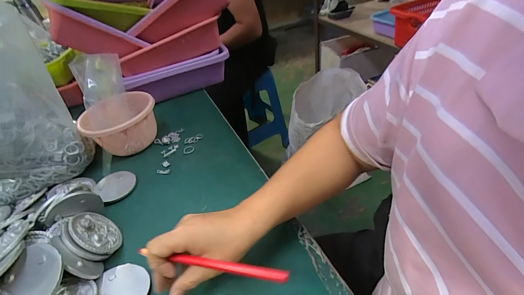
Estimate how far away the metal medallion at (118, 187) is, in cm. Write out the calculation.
Edges: (97, 194), (135, 175)
Real span: about 7.8 cm
Span in the image = sqrt((135 - 97)^2 + (194 - 175)^2) = 42 px
Focal length: about 260 px
Distance = focal length * real span / span in the image = 260 * 7.8 / 42 = 48.3 cm
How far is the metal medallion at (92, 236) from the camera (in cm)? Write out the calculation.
Edges: (69, 233), (122, 233)
Real span: about 7.6 cm
Span in the image = 122 - 69 = 53 px
Distance = focal length * real span / span in the image = 260 * 7.6 / 53 = 37.3 cm
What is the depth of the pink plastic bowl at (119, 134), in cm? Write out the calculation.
Edges: (76, 123), (157, 124)
Real span: about 17.2 cm
Span in the image = sqrt((157 - 76)^2 + (124 - 123)^2) = 81 px
Distance = focal length * real span / span in the image = 260 * 17.2 / 81 = 55.2 cm
